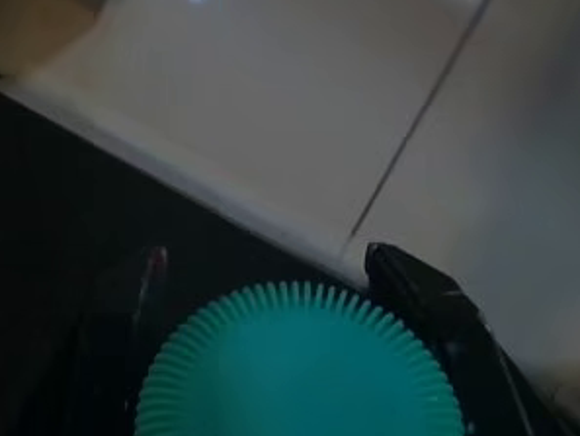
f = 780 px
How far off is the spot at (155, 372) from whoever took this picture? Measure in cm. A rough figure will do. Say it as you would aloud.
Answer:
seven centimetres
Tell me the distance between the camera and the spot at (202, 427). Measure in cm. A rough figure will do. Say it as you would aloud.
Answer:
seven centimetres
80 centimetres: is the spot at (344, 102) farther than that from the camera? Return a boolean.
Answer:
false
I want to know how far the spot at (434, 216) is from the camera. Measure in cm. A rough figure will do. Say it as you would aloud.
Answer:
sixty-four centimetres
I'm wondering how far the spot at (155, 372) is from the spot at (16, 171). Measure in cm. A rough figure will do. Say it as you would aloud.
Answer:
fifty-five centimetres
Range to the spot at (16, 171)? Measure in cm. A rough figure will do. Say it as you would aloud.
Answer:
fifty-eight centimetres
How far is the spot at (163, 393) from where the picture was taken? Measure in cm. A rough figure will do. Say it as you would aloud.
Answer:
seven centimetres
